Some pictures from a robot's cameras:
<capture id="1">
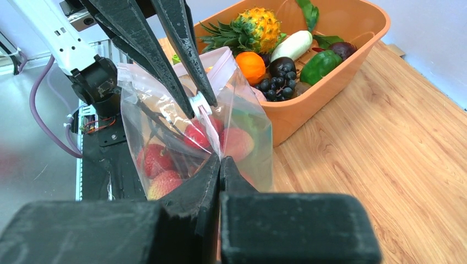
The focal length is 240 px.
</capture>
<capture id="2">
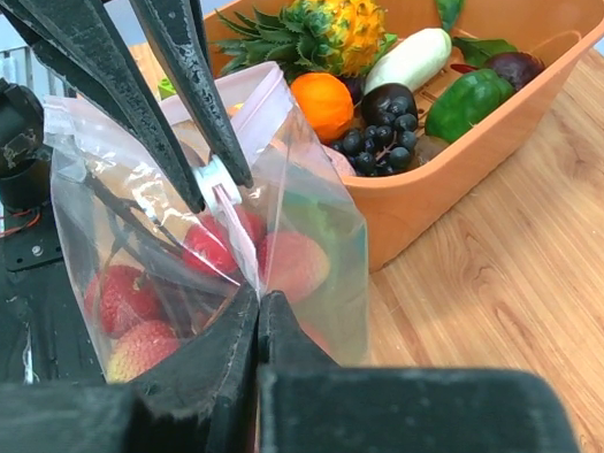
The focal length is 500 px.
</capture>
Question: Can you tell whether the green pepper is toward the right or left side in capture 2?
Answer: right

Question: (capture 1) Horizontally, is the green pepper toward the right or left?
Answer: right

